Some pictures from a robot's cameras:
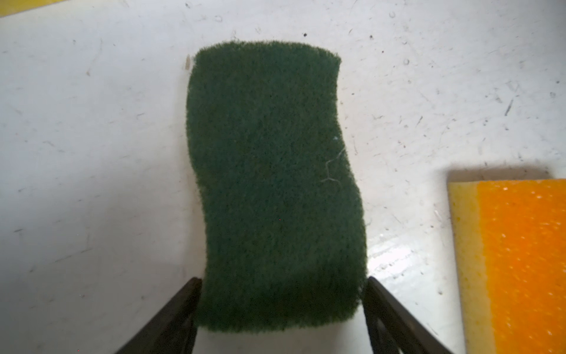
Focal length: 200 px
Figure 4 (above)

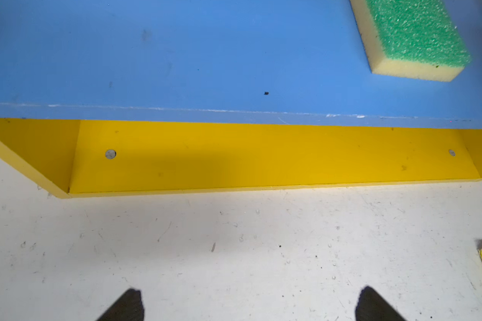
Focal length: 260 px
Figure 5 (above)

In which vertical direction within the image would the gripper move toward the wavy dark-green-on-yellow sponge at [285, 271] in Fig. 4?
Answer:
Up.
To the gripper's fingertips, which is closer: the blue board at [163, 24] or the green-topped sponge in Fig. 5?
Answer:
The blue board.
